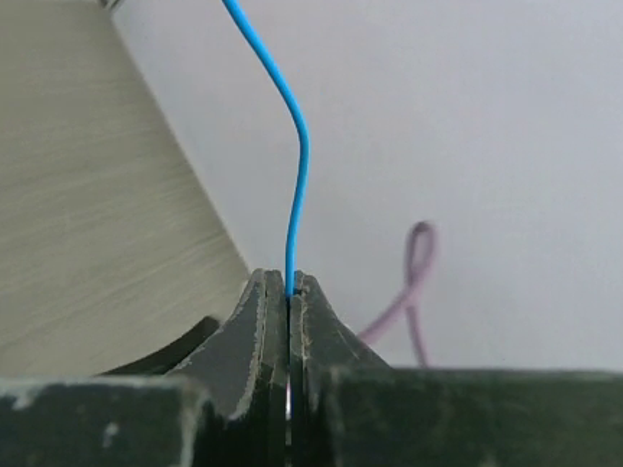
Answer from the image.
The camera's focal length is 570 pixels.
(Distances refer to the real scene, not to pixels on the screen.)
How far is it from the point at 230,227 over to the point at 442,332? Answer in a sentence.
The straight-line distance between the point at 230,227 and the point at 442,332 is 34.2 cm.
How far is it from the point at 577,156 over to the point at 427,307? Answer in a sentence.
The straight-line distance between the point at 577,156 and the point at 427,307 is 27.5 cm.
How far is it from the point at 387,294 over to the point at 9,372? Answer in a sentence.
The straight-line distance between the point at 387,294 and the point at 9,372 is 48.0 cm.
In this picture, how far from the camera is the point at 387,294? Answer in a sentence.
Seen from the camera, the point at 387,294 lies at a depth of 80.3 cm.
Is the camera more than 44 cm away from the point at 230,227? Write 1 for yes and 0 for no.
1
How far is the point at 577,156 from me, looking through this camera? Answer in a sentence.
The range from the camera to the point at 577,156 is 64.2 cm.
